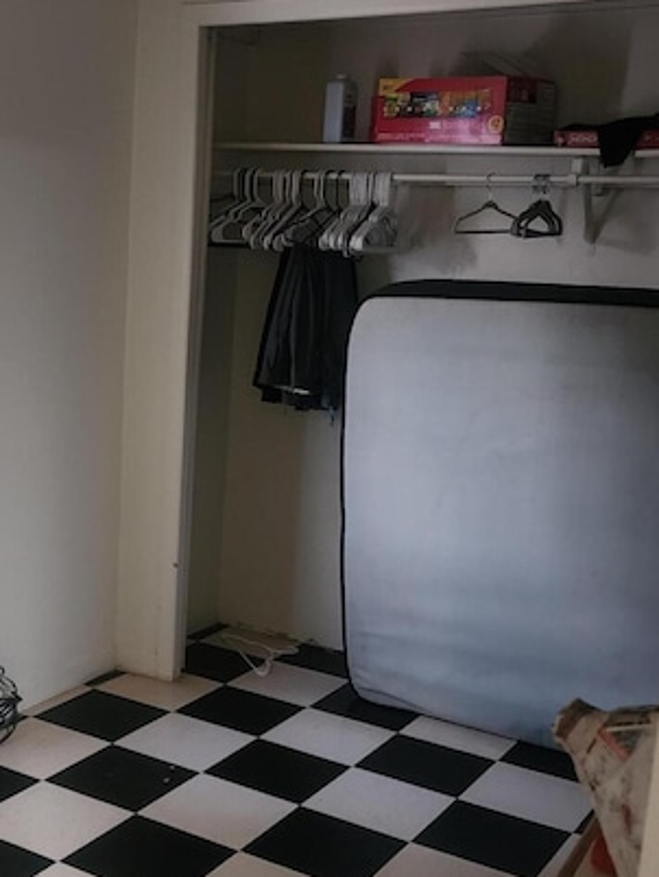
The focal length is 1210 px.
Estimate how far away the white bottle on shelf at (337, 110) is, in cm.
382.6
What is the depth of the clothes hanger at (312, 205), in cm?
389.5
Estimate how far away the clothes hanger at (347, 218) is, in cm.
381.1
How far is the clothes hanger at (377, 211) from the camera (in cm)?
377.7
